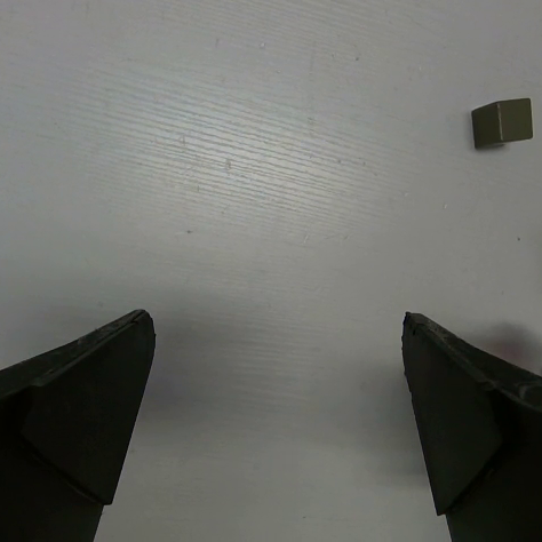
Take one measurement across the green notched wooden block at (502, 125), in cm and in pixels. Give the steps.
True size ≈ 2.9 cm
Edges: (499, 101), (505, 141)
Size in pixels = √((505 - 499)² + (141 - 101)²) = 40 px
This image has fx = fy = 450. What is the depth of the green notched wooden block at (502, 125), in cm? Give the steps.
Depth = focal length × true size / size in pixels = 450 × 2.9 / 40 = 32.6 cm
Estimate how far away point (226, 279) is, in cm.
31.1
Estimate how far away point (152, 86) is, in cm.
28.7
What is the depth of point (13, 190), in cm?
27.5
